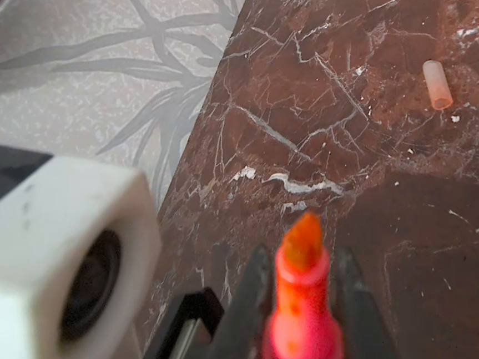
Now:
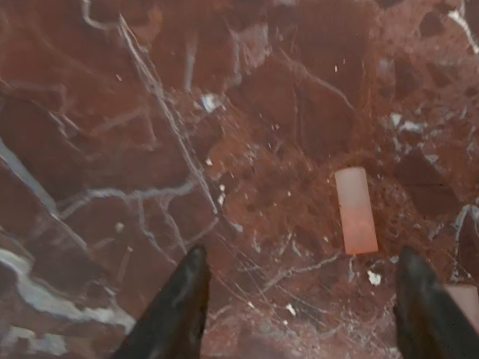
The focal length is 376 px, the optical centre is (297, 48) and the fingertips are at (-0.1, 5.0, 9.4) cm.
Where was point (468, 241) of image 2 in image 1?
out of view
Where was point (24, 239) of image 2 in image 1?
[285, 165]
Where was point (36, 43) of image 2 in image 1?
[281, 81]
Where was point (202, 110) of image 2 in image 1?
[356, 76]
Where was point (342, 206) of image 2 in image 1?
[428, 83]
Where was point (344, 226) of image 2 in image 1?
[430, 93]
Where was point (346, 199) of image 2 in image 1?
[429, 78]
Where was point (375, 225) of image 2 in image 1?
[453, 91]
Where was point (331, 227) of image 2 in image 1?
[428, 102]
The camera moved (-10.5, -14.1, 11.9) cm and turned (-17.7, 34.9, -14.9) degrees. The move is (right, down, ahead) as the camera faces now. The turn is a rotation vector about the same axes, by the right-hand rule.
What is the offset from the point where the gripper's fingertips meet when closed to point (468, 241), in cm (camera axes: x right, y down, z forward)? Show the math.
In image 1: out of view, so can't triangulate
Estimated depth ≈ 17.8 cm
Right of the camera ≈ 8.2 cm
Down from the camera ≈ 8.5 cm
From the fingertips = (right, down, depth) - fingertips = (8.2, 8.5, 17.8) - (-0.1, 5.0, 9.4) = (8.3, 3.5, 8.4) cm
Is that point where the fingertips would close? no
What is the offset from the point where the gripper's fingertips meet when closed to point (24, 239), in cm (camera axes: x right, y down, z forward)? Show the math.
In image 1: (285, 165)
Lens distortion: small
Without the rotation = (285, 165) rotated by (17.7, -34.9, 14.9) degrees = (2, 13)
Shift in y = 13 - 239 = -226 px
Pixels from centre = 13 - 48 = -35 px
Depth = (focal length * move down - pixels from centre * move ahead) / shift = (376 * (-14.1) - (-35) * 11.9) / (-226) = (-5301.6 - (-416.5)) / (-226) = -4885.1 / (-226) = 21.6 cm
Right of the camera ≈ -15.7 cm
Down from the camera ≈ 10.3 cm
From the fingertips = (right, down, depth) - fingertips = (-15.7, 10.3, 21.6) - (-0.1, 5.0, 9.4) = (-15.6, 5.3, 12.2) cm
Is that point where the fingertips would close? no
